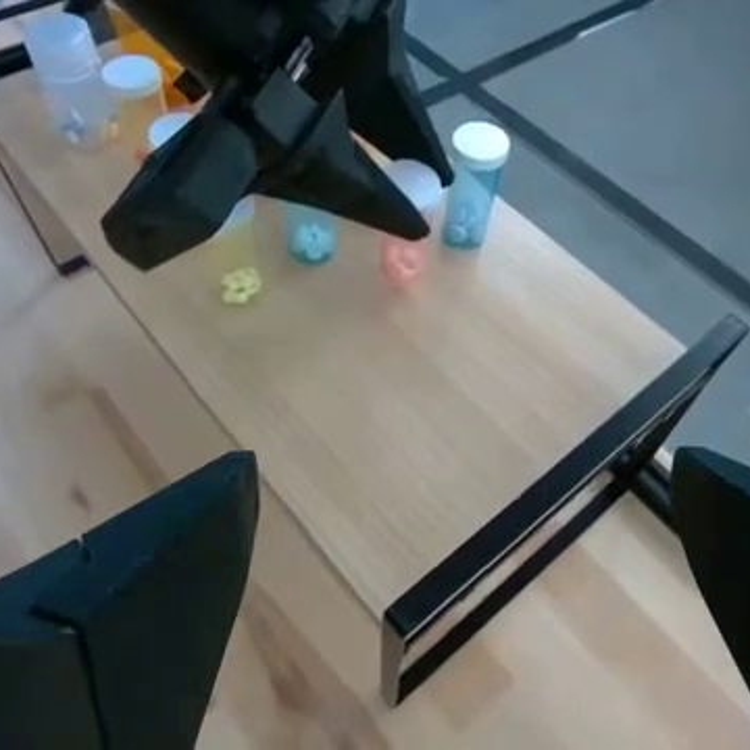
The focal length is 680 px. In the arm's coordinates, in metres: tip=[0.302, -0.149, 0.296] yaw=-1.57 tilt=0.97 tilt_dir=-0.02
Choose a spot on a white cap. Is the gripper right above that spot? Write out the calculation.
White cap: at (478, 138)
Spot straight below the gripper: (415, 732)
Error right in the image ≈ 0.019 m
Error up in the image ≈ 0.217 m
Image right, in the arm's axes = (cos(yaw), sin(yaw)) = (cos(-1.57), sin(-1.57)) = (0.001, -1.000)
Image up, in the arm's axes = (-sin(yaw), cos(yaw)) = (1.000, 0.001)
Move = error right × image right + error up × image up = 0.019 × (0.001, -1.000) + 0.217 × (1.000, 0.001) = (0.217, -0.019) m
Target = tip + move = (0.302, -0.149) + (0.217, -0.019) = (0.519, -0.168) m
Distance to move = √(0.217² + (-0.019)²) = 0.218 m
Lined up (within 0.02 m)? 0.218 ≥ 0.02, so no
